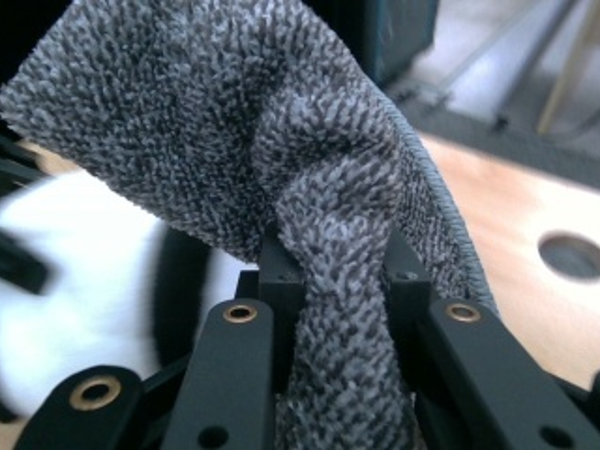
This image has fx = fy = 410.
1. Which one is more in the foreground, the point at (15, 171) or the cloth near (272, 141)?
cloth near (272, 141)
